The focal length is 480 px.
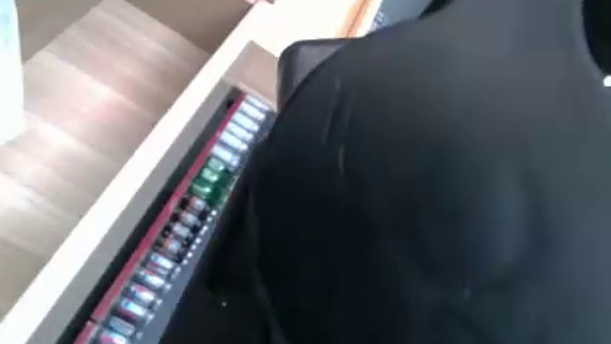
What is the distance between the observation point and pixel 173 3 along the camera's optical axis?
2.670 ft

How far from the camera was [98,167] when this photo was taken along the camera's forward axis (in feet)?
1.991

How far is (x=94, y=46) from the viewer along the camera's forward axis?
68.8 centimetres

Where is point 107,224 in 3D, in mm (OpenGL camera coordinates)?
(-192, -51, -470)

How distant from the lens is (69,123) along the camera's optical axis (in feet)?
2.017

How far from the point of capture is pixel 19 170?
0.558 metres

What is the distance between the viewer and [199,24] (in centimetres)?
82.4

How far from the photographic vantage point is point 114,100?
2.174 ft

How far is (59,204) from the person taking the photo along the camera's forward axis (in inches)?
22.07

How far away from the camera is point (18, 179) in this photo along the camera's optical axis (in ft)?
1.814
